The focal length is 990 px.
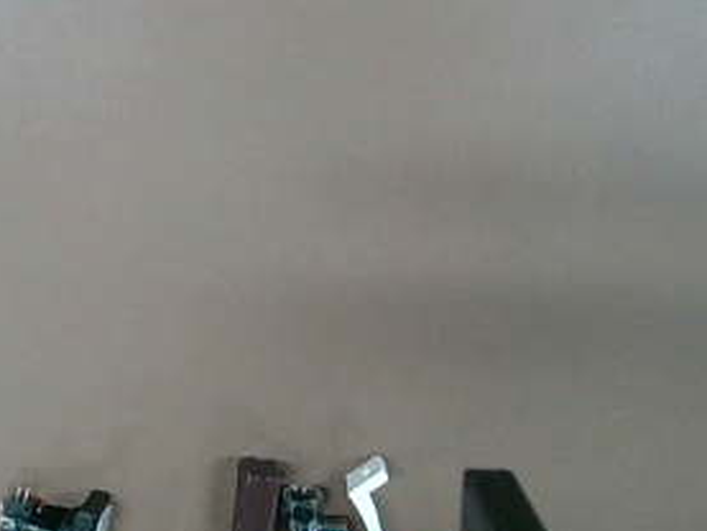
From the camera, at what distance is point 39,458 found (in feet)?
1.968

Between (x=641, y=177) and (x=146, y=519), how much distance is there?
0.366 metres

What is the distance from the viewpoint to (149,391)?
1.973ft

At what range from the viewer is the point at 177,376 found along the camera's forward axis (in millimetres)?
602

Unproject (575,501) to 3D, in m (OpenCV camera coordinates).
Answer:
(0.135, 0.144, 0.655)

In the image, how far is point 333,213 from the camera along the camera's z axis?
1.954 ft

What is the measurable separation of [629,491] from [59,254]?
381 mm

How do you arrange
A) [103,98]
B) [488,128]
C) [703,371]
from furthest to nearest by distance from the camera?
[703,371], [488,128], [103,98]

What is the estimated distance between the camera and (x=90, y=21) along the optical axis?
552 mm

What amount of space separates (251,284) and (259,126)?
3.75 inches

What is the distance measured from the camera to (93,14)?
55.1 cm

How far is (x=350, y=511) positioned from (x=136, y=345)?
0.552 ft

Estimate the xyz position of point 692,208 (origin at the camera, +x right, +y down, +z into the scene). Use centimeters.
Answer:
(20.4, -3.7, 62.7)

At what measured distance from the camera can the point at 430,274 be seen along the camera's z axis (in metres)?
0.612

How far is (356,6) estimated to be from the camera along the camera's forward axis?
57.3 cm

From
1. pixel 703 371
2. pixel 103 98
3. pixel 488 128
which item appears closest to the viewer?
pixel 103 98

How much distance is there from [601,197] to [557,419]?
140 millimetres

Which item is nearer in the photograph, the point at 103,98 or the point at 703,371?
the point at 103,98

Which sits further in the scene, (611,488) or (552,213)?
(611,488)

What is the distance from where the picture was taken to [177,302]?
1.945ft

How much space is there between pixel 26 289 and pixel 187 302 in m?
0.096

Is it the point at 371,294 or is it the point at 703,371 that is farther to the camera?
the point at 703,371

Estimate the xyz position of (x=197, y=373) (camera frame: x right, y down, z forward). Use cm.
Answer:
(-9.5, 6.5, 60.3)
